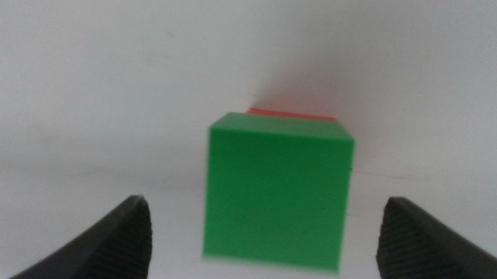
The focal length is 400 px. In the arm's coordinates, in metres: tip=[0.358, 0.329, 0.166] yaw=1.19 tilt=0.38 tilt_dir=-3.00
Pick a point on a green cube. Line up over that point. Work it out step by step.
Green cube: pixel (280, 158)
Going straight down, the gripper lands at: (274, 205)
Error right in the image ≈ 0.001 m
Error up in the image ≈ 0.017 m
Image right, in the arm's axes = (cos(yaw), sin(yaw)) = (cos(1.19), sin(1.19)) = (0.372, 0.928)
Image up, in the arm's axes = (-sin(yaw), cos(yaw)) = (-0.928, 0.372)
Move = error right × image right + error up × image up = 0.001 × (0.372, 0.928) + 0.017 × (-0.928, 0.372) = (-0.015, 0.007) m
Goal = tip + move = (0.358, 0.329) + (-0.015, 0.007) = (0.343, 0.336) m
Distance to move = √((-0.015)² + 0.007²) = 0.017 m
Lined up already (within 0.02 m)? 0.017 < 0.02, so yes
